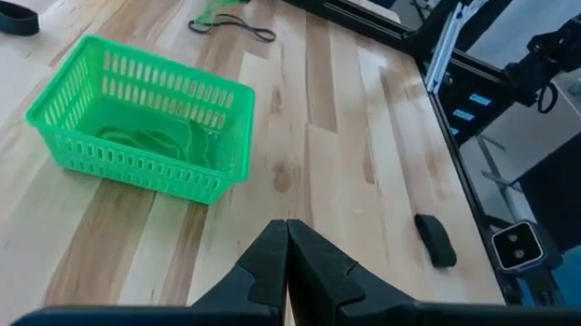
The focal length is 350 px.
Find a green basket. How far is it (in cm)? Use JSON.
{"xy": [140, 119], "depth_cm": 32.1}
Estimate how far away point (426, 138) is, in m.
0.492
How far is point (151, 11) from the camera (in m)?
0.445
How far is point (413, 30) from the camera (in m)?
0.642
